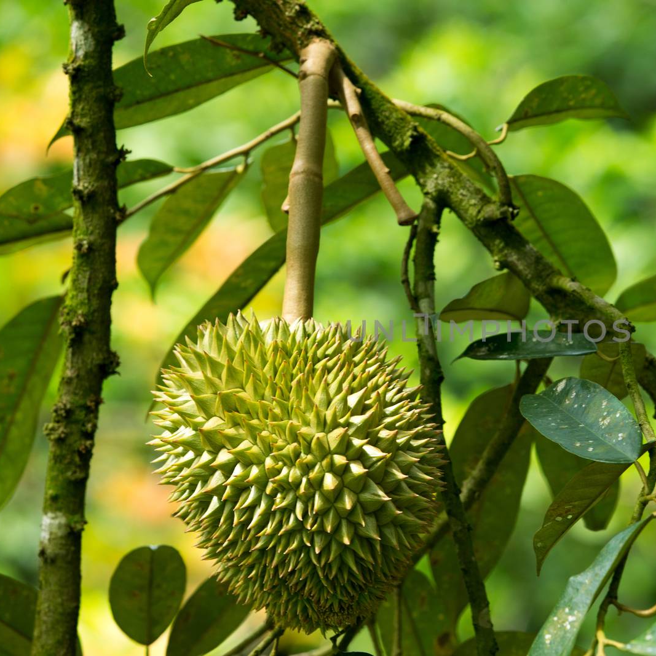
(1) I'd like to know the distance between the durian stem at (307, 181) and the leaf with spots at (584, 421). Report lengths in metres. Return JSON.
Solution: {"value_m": 0.255}
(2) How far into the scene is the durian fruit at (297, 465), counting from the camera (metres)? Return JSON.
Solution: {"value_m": 0.729}
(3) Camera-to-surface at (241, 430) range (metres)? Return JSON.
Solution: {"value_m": 0.748}
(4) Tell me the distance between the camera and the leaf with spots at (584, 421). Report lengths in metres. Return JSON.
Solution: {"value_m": 0.727}
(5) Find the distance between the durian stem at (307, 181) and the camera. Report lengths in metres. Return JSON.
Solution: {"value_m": 0.825}
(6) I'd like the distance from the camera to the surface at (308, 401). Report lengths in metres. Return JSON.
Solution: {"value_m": 0.747}
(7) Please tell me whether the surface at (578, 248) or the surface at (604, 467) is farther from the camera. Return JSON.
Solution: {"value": "surface at (578, 248)"}
